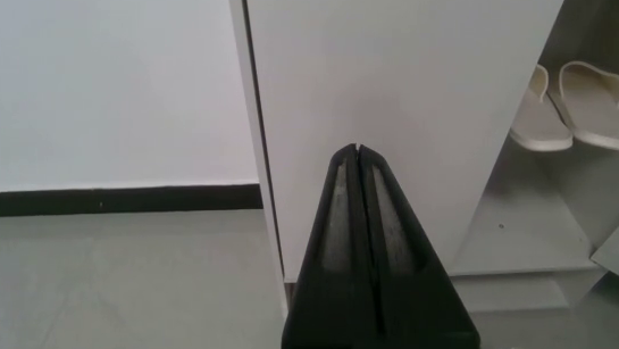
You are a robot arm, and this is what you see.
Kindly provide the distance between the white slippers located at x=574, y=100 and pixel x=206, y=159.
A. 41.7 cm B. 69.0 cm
B.
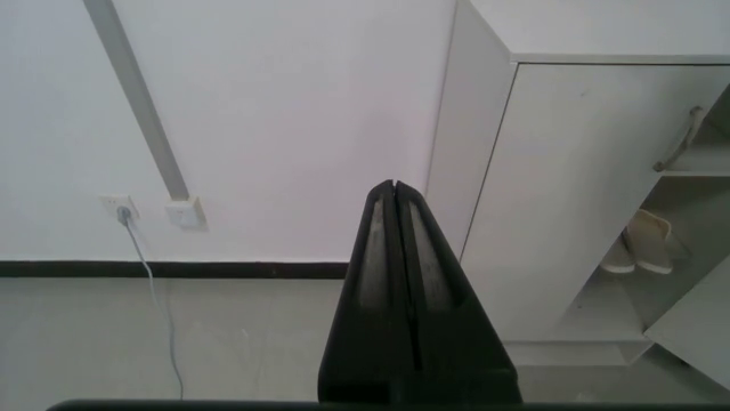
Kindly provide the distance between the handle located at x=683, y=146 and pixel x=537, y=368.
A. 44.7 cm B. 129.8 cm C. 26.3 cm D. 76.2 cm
D.
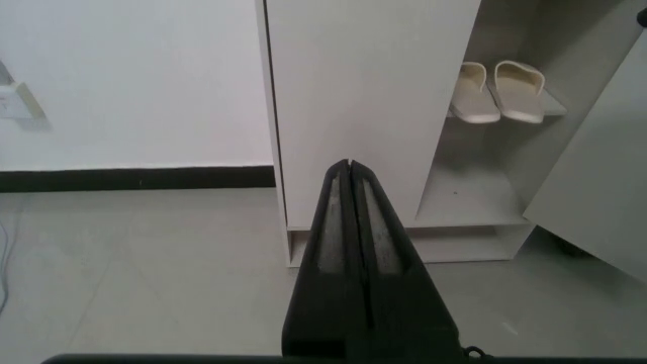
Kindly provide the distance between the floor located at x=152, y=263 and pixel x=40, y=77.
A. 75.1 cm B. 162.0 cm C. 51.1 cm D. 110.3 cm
C.
